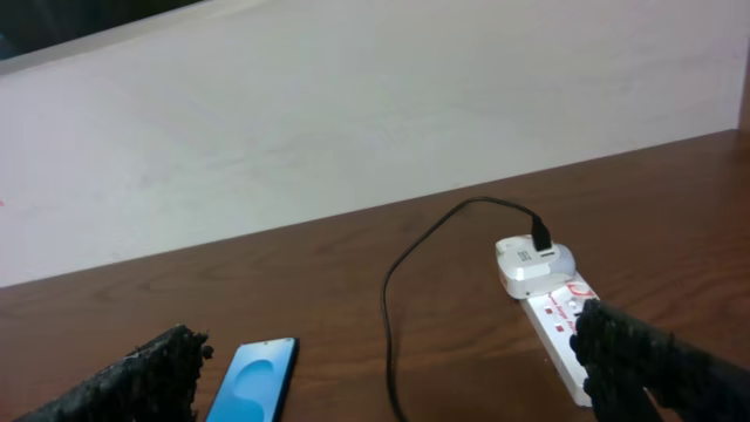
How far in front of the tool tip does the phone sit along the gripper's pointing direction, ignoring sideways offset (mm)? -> 175mm.
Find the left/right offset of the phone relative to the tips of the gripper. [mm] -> 116mm left.
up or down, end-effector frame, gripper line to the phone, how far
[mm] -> 242mm down.
